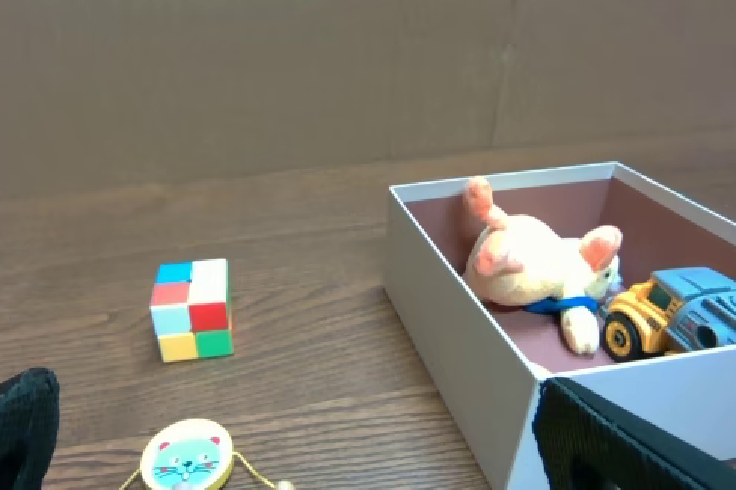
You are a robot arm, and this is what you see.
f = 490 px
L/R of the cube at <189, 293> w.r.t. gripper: left
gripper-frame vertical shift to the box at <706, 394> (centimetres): down 10
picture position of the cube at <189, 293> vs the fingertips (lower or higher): higher
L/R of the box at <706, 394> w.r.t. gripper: right
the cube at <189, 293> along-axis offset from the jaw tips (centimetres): 20
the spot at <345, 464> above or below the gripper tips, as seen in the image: below
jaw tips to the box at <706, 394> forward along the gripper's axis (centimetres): 9
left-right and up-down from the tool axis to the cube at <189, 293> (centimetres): left 7; down 11
